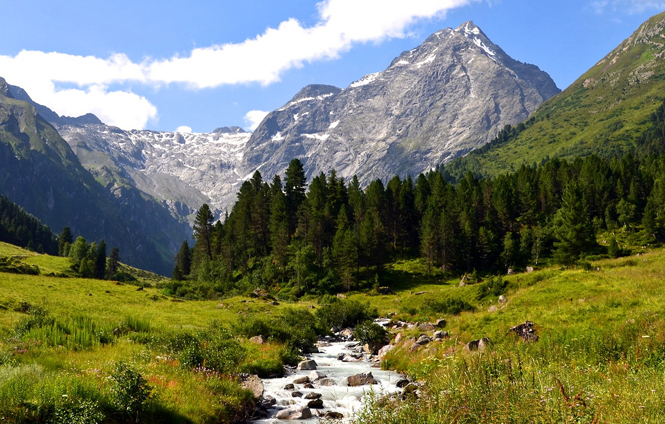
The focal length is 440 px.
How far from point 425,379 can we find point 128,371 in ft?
43.4

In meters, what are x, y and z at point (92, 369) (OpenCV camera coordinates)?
(-11.64, 7.58, 20.39)

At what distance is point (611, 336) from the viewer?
21702 millimetres

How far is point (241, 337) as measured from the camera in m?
39.4

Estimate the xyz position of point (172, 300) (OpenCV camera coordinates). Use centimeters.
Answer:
(-2622, 1438, 6937)

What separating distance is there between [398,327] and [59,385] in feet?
116

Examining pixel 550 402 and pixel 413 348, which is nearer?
pixel 550 402

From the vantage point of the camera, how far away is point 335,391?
2514cm

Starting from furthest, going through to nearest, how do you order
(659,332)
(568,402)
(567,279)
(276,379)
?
(567,279) > (276,379) > (659,332) > (568,402)

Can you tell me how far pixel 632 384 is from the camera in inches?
588

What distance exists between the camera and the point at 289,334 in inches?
1657

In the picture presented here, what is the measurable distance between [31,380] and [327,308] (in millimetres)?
42784

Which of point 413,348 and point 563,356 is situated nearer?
point 563,356

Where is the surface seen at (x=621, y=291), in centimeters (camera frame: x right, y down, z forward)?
(1861, 513, 3042)

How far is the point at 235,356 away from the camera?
27782 mm

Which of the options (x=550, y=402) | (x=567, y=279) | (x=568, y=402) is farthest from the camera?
(x=567, y=279)

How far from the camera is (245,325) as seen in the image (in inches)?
1669

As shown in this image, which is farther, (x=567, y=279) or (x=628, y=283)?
(x=567, y=279)

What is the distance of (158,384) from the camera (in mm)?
19749

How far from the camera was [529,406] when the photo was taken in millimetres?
10401

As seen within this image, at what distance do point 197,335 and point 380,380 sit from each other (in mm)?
13793

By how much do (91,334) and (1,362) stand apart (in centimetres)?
960

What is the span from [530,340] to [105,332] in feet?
90.6
